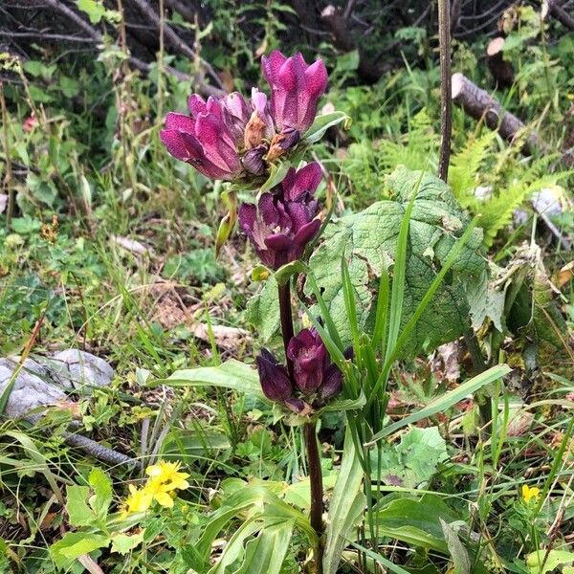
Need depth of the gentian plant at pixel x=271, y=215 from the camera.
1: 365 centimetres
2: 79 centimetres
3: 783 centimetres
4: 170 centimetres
2
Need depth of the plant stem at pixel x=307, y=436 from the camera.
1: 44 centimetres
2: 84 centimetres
2
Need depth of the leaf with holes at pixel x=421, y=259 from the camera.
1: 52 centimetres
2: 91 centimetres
2
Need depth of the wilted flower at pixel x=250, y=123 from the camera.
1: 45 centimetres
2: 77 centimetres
2
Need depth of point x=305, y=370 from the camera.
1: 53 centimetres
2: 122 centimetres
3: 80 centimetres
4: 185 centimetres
3
